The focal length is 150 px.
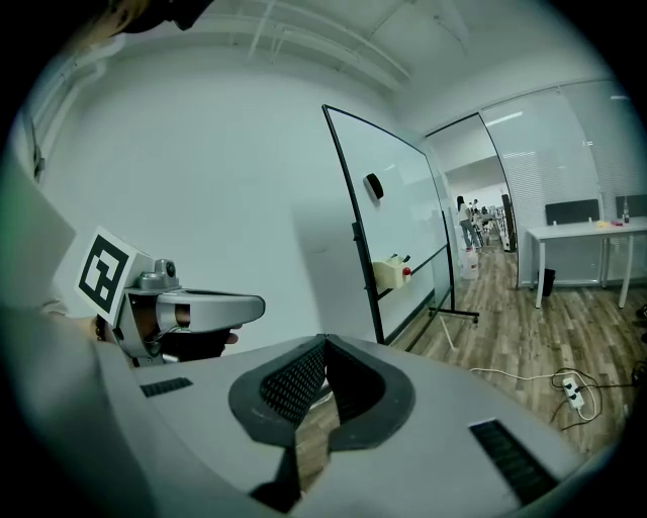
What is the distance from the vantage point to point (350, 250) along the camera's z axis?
1179 millimetres

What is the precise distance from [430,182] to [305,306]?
1.455 m

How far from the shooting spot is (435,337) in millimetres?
1257

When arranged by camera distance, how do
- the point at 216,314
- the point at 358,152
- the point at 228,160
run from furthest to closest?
the point at 228,160 > the point at 358,152 > the point at 216,314

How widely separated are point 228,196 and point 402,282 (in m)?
0.973

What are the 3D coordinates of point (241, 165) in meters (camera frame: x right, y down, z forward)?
(-0.508, -0.560, 0.780)

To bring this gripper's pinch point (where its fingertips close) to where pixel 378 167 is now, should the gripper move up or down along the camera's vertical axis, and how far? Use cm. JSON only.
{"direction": "up", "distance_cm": 50.6}

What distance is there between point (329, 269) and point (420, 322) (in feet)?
4.650

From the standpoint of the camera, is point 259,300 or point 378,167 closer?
point 259,300

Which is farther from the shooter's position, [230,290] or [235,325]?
[230,290]

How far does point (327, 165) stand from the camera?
1092 millimetres

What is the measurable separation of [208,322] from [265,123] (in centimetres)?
130.0

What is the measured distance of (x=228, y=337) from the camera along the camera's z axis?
15.4 centimetres

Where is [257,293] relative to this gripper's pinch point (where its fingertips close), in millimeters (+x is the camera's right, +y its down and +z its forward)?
(-379, 156, 715)

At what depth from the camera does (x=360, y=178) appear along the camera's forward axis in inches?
23.46

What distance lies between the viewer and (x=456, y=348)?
0.995m

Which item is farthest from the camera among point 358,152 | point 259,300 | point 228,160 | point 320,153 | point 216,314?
point 320,153

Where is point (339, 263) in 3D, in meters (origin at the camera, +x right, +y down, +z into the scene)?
(0.107, 0.045, 1.120)

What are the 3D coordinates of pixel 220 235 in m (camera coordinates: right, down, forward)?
(-0.562, -0.120, 0.731)

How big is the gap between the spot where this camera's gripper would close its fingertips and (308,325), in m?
0.969

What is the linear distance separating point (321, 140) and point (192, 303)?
4.619 ft

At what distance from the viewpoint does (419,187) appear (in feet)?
3.113

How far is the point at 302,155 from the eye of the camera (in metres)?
0.988

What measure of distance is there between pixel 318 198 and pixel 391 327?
1455 mm

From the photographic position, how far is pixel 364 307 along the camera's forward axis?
124.5 cm

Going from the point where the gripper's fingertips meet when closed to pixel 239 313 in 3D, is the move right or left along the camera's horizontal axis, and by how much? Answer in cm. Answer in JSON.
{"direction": "left", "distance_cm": 7.0}
